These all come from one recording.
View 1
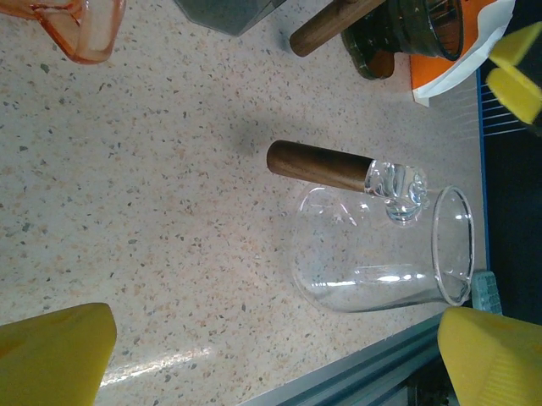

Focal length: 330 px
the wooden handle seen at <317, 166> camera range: 0.190 m
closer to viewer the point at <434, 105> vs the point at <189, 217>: the point at <189, 217>
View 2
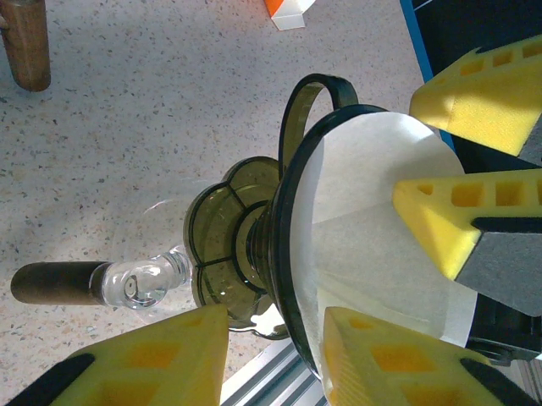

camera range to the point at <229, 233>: 0.161 m
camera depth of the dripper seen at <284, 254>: 0.088 m
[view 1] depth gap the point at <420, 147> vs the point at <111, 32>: 0.332 m
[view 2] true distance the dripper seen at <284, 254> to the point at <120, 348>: 0.043 m
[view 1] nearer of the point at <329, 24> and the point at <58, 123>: the point at <58, 123>
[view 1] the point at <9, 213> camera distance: 0.141 m
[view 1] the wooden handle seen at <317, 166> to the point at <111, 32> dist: 0.119 m
